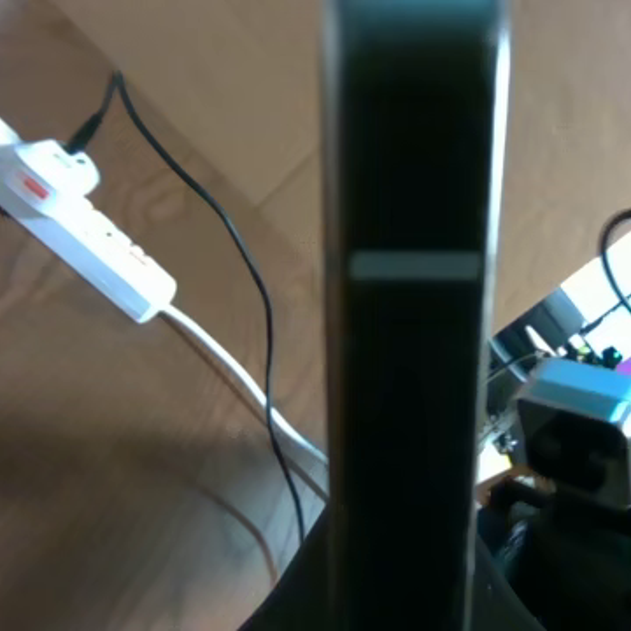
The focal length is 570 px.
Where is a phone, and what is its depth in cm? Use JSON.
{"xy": [416, 316], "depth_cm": 4.9}
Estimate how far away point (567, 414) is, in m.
0.184
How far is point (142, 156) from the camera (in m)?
0.669
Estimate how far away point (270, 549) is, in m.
0.421
